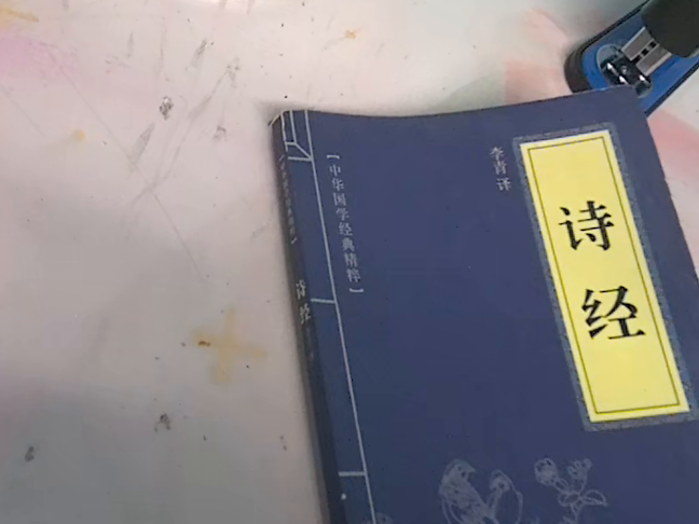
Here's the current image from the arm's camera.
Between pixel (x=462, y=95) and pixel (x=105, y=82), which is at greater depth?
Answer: pixel (x=462, y=95)
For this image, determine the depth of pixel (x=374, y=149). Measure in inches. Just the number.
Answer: 10.2
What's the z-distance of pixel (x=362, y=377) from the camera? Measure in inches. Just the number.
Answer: 8.8
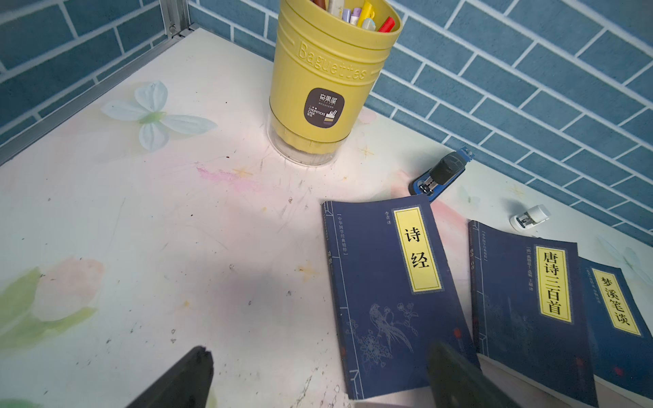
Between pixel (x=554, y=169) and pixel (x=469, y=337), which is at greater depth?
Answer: pixel (x=554, y=169)
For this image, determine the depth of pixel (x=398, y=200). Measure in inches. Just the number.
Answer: 11.1
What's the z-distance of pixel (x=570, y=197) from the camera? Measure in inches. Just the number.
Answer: 19.3
